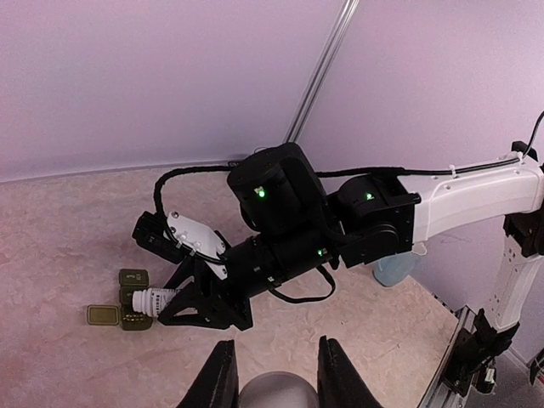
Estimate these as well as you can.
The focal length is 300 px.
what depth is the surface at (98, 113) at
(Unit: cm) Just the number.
51.4
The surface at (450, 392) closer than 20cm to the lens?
Nope
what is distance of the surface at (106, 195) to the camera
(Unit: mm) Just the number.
514
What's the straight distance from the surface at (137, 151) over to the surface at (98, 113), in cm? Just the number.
14.1
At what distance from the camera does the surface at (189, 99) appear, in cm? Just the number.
64.6
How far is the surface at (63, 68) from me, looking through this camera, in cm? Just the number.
40.9
